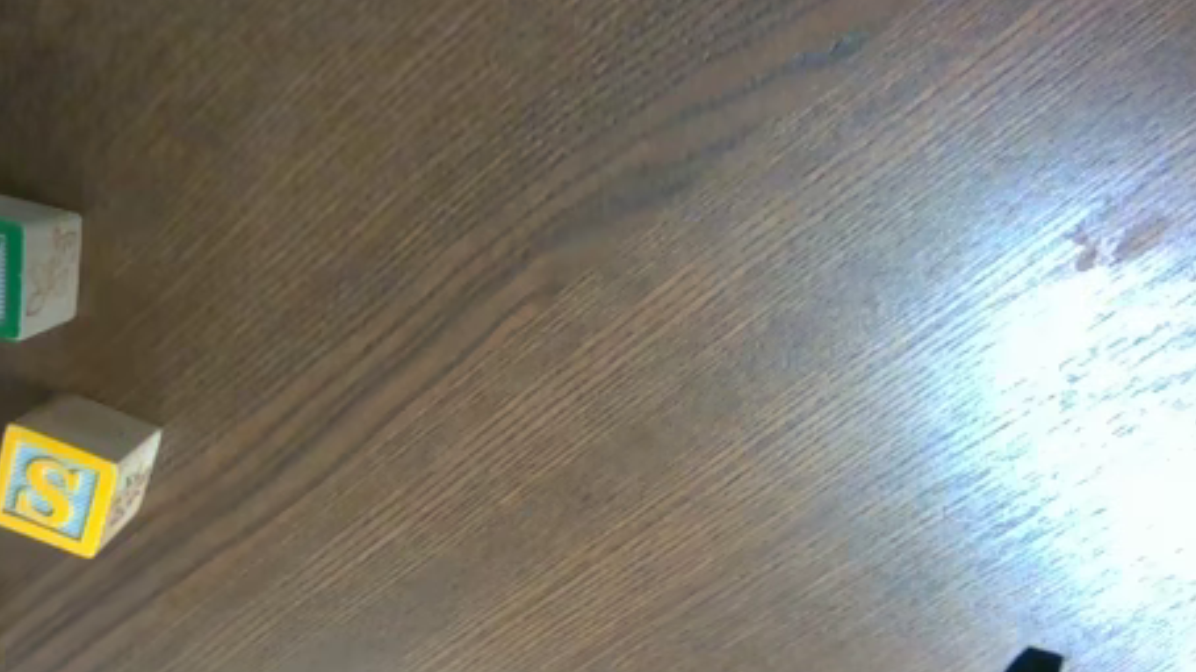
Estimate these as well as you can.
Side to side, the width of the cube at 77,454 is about 3.8 cm.
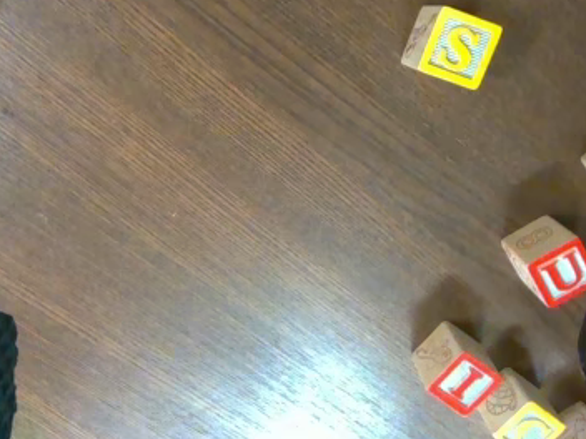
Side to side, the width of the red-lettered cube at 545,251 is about 3.4 cm.
